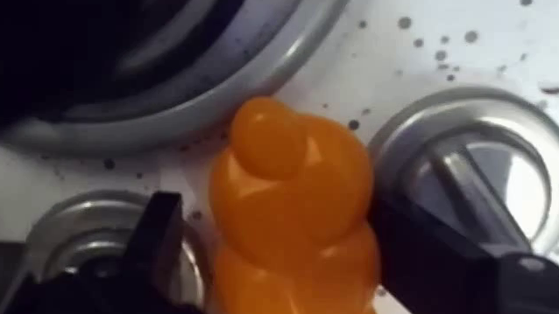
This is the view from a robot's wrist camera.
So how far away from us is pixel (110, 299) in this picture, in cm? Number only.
10.7
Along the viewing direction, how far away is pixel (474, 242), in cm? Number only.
15.3
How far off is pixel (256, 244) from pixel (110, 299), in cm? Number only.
5.4
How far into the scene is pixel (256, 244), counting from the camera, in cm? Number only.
15.6
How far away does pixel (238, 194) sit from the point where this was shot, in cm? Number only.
15.4
